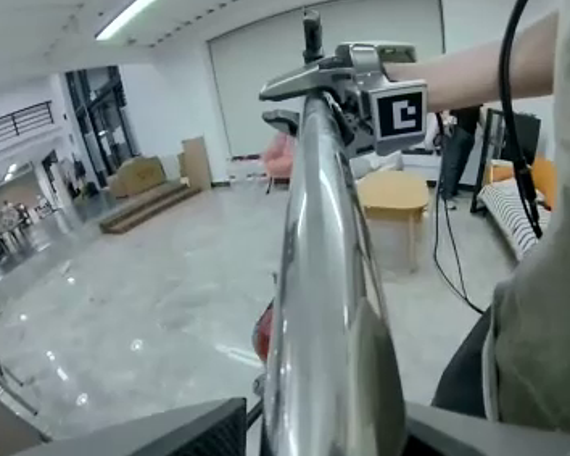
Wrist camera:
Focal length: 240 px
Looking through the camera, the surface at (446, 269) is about 1.44 m away.
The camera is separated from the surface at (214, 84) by 3.83 m.
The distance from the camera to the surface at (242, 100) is 3.78 m.
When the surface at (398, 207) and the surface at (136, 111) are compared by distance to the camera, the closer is the surface at (398, 207).
